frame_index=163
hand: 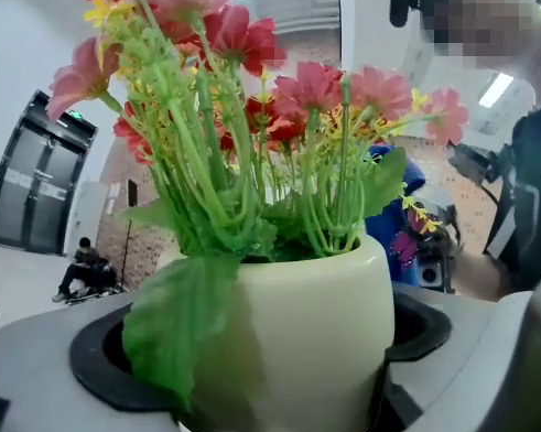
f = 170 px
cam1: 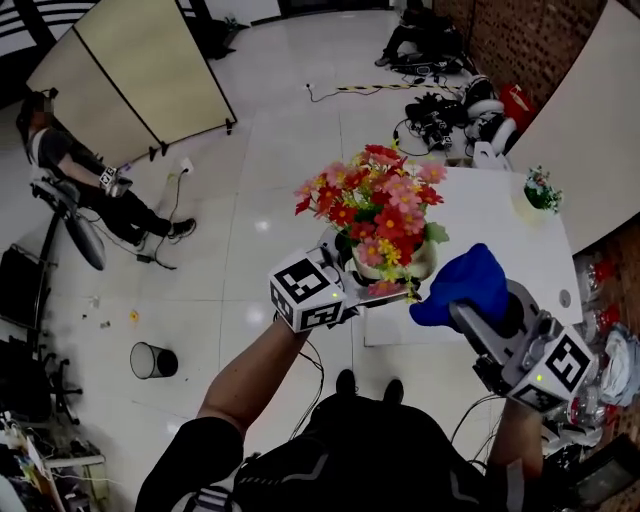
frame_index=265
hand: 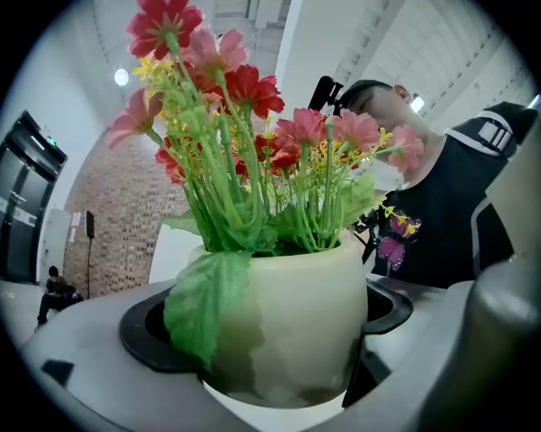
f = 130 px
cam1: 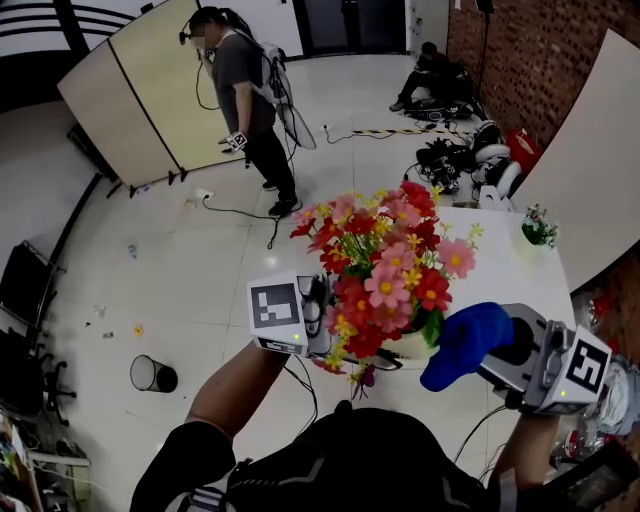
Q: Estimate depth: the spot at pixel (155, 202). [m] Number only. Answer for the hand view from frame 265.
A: 1.5
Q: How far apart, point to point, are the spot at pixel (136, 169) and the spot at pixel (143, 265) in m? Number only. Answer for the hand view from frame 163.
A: 1.8
